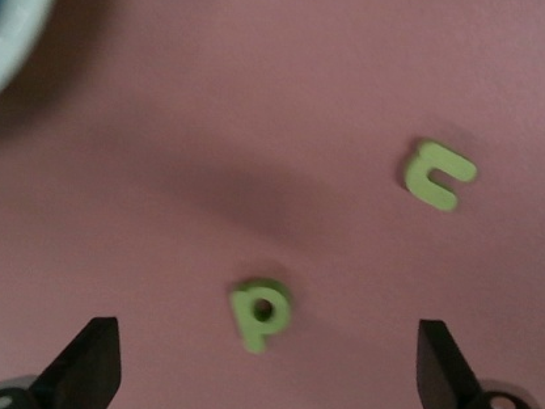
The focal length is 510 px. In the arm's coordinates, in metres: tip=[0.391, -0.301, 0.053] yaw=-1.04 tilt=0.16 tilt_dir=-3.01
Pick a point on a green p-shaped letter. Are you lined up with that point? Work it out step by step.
Green p-shaped letter: pixel (260, 312)
Spot straight below the gripper: (285, 263)
Error right in the image ≈ -0.013 m
Error up in the image ≈ -0.024 m
Image right, in the arm's axes = (cos(yaw), sin(yaw)) = (cos(-1.04), sin(-1.04)) = (0.506, -0.862)
Image up, in the arm's axes = (-sin(yaw), cos(yaw)) = (0.862, 0.506)
Move = error right · image right + error up · image up = -0.013 · (0.506, -0.862) + (-0.024) · (0.862, 0.506) = (-0.027, -0.001) m
Goal = tip + move = (0.391, -0.301) + (-0.027, -0.001) = (0.364, -0.302) m
Distance to move = √((-0.027)² + (-0.001)²) = 0.027 m
Lined up (within 0.02 m)? 0.027 ≥ 0.02, so no
